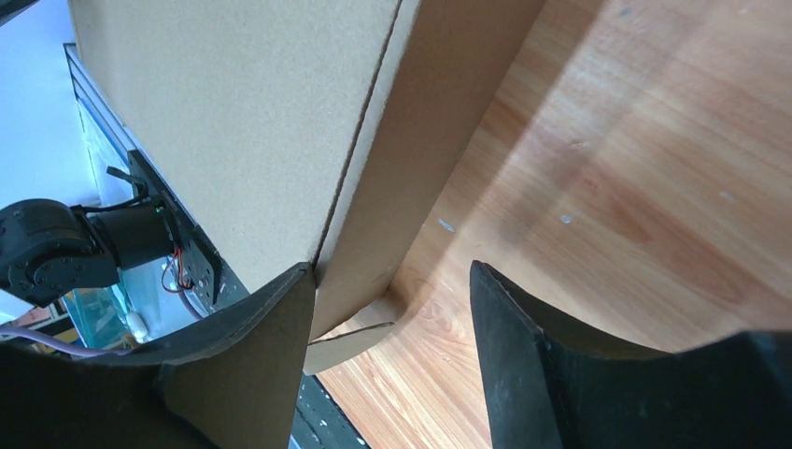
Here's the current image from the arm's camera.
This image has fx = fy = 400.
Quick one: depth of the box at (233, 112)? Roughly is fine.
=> 0.16 m
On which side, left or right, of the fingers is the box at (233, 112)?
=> left
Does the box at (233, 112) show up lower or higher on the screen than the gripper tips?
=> higher
